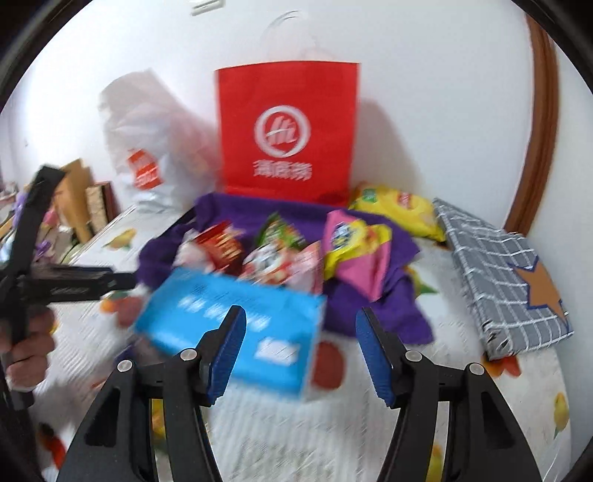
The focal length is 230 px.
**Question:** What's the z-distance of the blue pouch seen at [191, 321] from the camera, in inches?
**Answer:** 6.3 inches

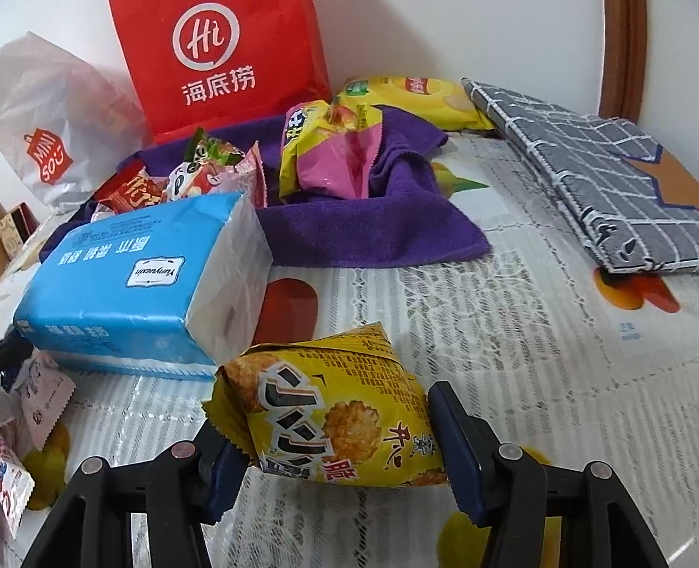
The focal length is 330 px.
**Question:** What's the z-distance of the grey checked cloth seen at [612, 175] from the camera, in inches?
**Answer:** 8.6 inches

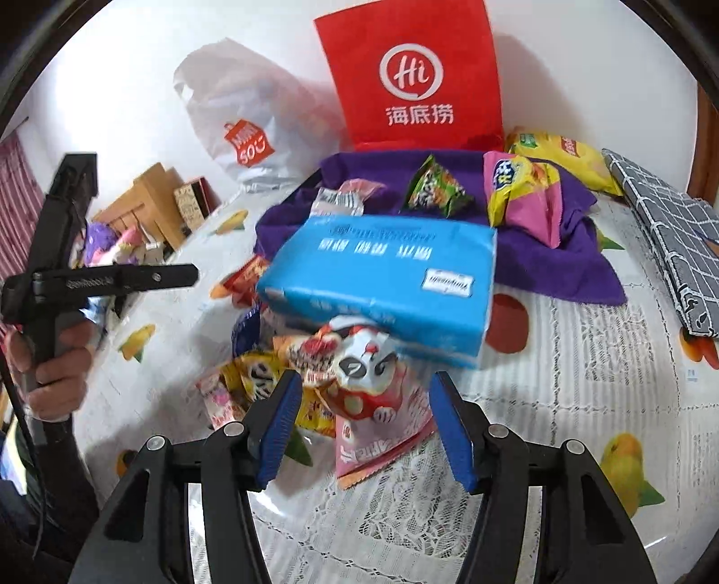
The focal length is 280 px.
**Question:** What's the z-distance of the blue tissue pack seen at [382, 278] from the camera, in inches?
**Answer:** 6.2 inches

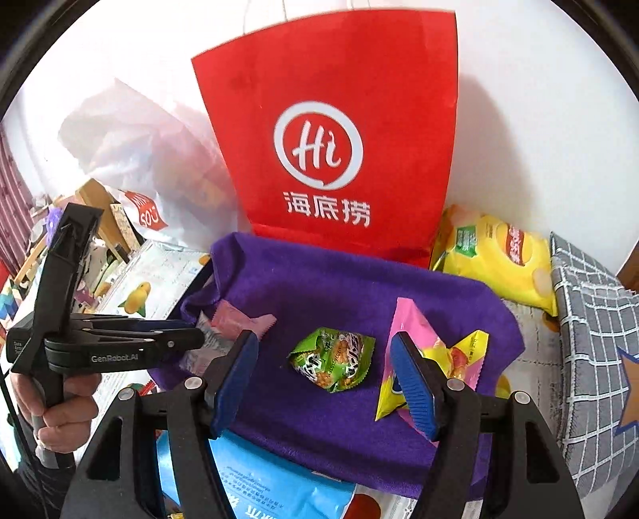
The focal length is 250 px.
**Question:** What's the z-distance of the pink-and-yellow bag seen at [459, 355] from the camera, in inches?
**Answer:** 6.1 inches

